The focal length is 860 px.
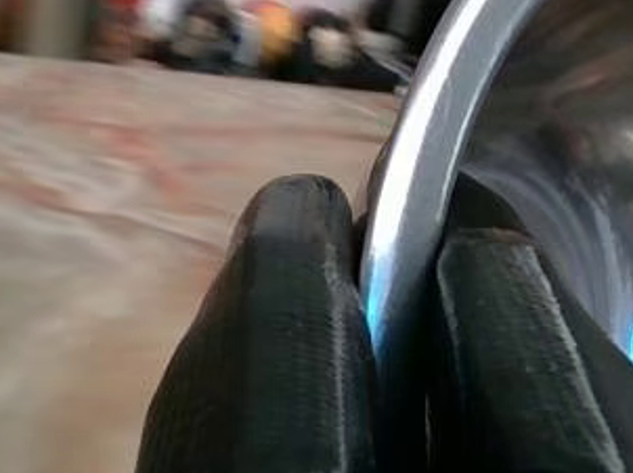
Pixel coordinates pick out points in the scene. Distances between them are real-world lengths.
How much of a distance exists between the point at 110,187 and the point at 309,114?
0.32m

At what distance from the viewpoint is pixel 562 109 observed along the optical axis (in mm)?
140

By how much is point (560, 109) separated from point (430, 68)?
0.213 feet

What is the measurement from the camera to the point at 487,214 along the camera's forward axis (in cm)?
8.4

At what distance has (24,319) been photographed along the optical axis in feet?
1.33

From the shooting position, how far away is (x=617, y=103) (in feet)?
0.46

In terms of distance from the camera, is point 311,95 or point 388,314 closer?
point 388,314

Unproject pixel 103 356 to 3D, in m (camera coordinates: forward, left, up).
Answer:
(0.393, 0.096, -0.054)

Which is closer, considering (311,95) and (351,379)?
(351,379)

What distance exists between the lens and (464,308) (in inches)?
2.75

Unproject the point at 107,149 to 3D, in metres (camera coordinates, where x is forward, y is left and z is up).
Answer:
(0.615, 0.151, 0.063)

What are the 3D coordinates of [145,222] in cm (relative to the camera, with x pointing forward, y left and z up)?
(51.9, 10.3, 0.8)

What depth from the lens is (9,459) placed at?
32.6cm

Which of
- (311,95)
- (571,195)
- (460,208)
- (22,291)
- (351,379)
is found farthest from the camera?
(311,95)

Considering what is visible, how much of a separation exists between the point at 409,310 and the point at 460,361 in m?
0.01

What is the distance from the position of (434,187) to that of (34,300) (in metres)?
0.38

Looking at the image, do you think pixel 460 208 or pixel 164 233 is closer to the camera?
pixel 460 208

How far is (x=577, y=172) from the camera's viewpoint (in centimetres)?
14.7

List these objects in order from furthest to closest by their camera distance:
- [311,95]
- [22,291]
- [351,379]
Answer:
1. [311,95]
2. [22,291]
3. [351,379]

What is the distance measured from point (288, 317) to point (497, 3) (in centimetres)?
4.2

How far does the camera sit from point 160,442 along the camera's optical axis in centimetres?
6.3

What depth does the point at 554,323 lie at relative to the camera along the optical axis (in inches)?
2.67
